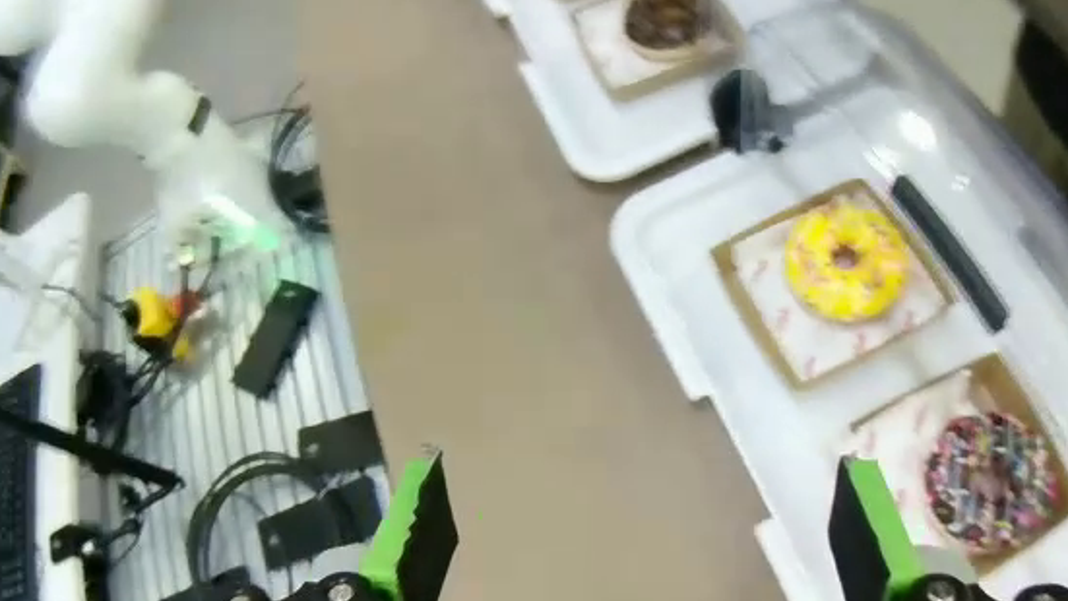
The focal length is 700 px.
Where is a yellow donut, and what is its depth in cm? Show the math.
Location: (846, 256)
Opposite edges: (785, 263), (906, 263)
Apparent size = 906 - 785 = 121 px
Real size ~ 9.1 cm
Distance from the camera = focal length * real size / apparent size = 700 * 9.1 / 121 = 52.6 cm
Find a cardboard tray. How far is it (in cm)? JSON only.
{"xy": [853, 189], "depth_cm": 53.2}
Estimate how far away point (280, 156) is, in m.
0.896
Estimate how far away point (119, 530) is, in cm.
66.4
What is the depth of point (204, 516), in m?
0.682
